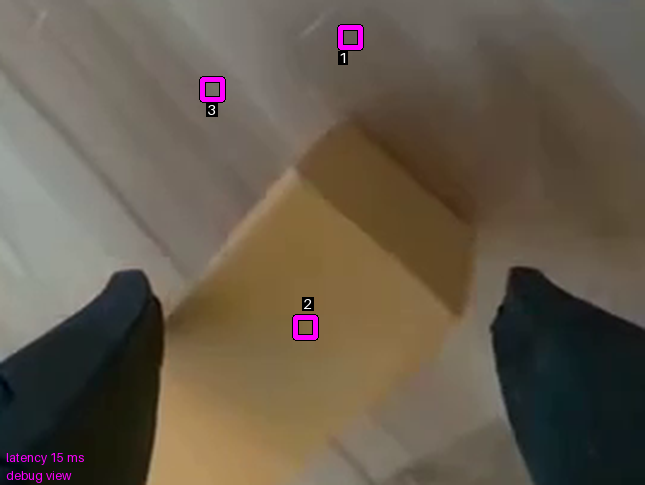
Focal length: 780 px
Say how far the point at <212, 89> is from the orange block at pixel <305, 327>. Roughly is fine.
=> around 4 centimeters
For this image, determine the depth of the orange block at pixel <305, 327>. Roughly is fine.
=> around 11 centimeters
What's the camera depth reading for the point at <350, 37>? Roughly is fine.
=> around 12 centimeters
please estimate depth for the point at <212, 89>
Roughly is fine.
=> around 13 centimeters
